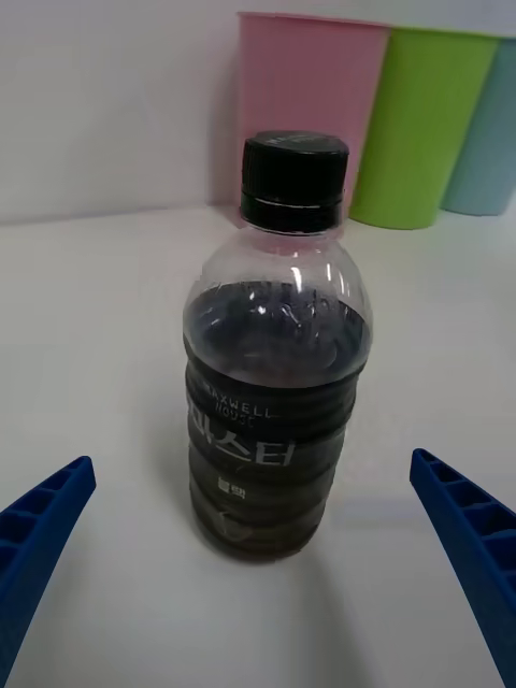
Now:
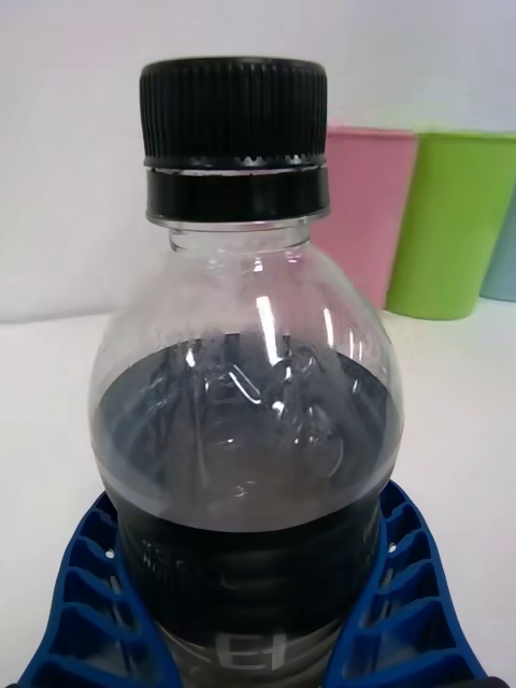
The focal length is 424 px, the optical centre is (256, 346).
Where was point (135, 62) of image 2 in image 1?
out of view
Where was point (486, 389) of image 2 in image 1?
[438, 286]
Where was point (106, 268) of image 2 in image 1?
[70, 168]
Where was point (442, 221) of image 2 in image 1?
[408, 127]
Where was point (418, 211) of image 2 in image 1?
[386, 115]
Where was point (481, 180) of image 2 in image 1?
[448, 82]
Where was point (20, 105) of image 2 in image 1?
out of view
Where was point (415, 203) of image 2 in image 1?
[383, 106]
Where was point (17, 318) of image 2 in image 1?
out of view
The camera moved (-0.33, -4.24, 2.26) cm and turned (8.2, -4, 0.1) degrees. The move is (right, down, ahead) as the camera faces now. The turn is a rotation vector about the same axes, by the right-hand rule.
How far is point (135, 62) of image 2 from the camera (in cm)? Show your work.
In image 1: out of view, so can't triangulate
Estimated depth ≈ 43.8 cm
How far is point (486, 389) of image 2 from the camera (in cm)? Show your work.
In image 1: (438, 286)
Lens distortion: small
Corrected for the turn = (438, 286) rotated by (-8.2, 4, -0.1) degrees = (472, 346)
Shift in y = 346 − 389 = -43 px
Pixels from centre = 346 − 346 = 0 px
Depth = (focal length × move down − pixels from centre × move ahead) / shift = (424 × (-4.24) − 0 × 2.26) / (-43) = (-1797.76 − 0) / (-43) = -1797.76 / (-43) = 41.8 cm
